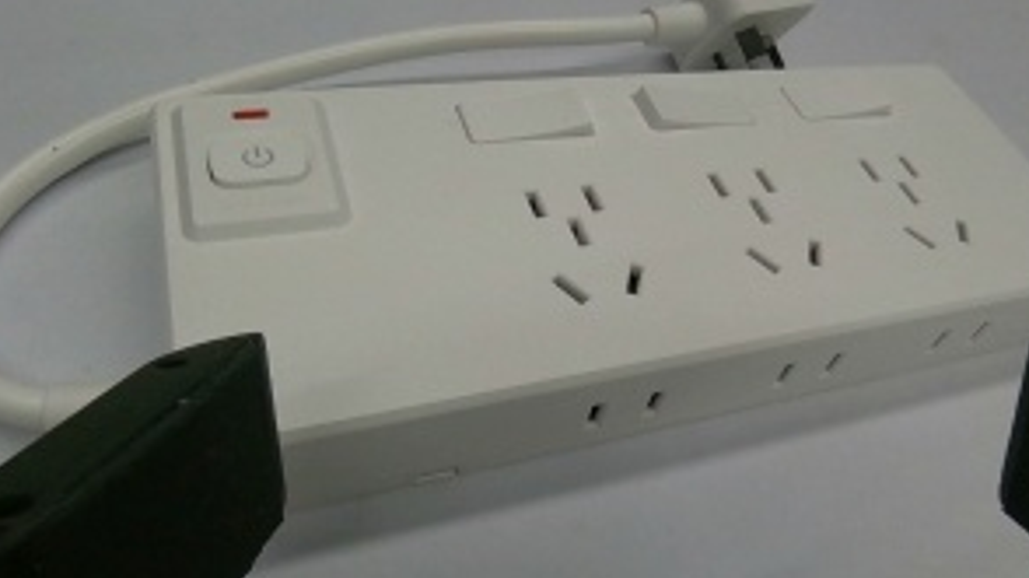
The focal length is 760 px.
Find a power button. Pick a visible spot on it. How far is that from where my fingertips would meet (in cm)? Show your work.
Where the fingertips would meet: at (656, 404), depth ~ 11.4 cm
Power button: at (260, 159), depth ~ 14.7 cm
Forward = object depth - fingertip depth = 14.7 - 11.4 = 3.3 cm
Right of the fingertips ~ -7.4 cm
Down from the fingertips ~ -4.5 cm
Total distance = sqrt(forward**2 + right**2 + down**2) = sqrt(3.3**2 + (-7.4)**2 + (-4.5)**2) = 9.3 cm
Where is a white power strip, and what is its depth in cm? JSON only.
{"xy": [551, 264], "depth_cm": 15.0}
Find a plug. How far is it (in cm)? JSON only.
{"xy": [722, 29], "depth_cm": 21.6}
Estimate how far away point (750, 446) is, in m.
0.160
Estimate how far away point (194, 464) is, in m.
0.074
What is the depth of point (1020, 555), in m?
0.161
